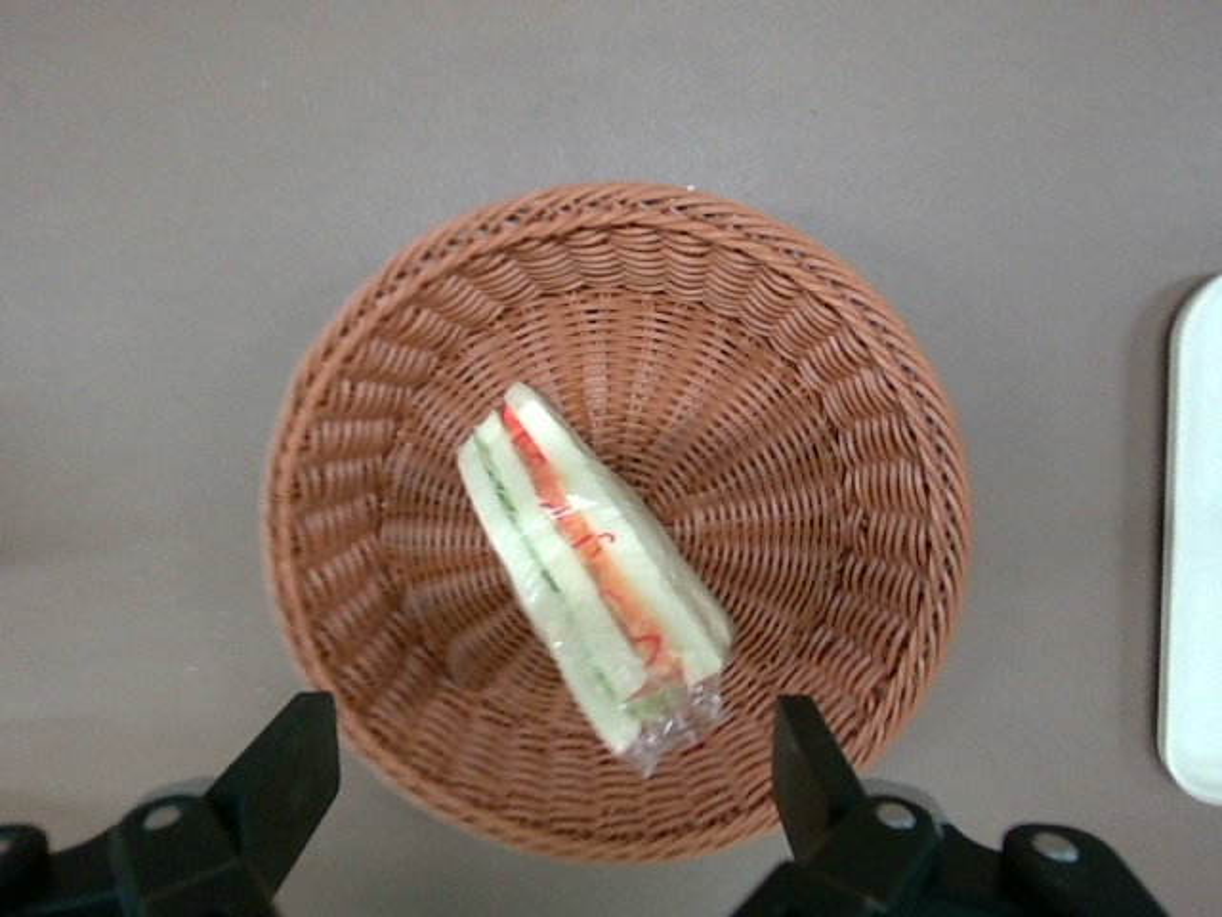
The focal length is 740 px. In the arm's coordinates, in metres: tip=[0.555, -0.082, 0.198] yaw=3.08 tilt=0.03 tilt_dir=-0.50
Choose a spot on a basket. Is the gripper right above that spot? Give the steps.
Basket: at (722, 362)
Spot straight below the gripper: (587, 571)
Gap right in the picture ≈ 0.058 m
Gap up in the picture ≈ 0.073 m
Picture right, in the arm's axes = (cos(yaw), sin(yaw)) = (cos(3.08), sin(3.08)) = (-0.998, 0.062)
Picture up, in the arm's axes = (-sin(yaw), cos(yaw)) = (-0.062, -0.998)
Move = gap right × picture right + gap up × picture up = 0.058 × (-0.998, 0.062) + 0.073 × (-0.062, -0.998) = (-0.062, -0.069) m
Goal = tip + move = (0.555, -0.082) + (-0.062, -0.069) = (0.493, -0.151) m
Distance to move = √((-0.062)² + (-0.069)²) = 0.093 m
Lined up (within 0.02 m)? 0.093 ≥ 0.02, so no
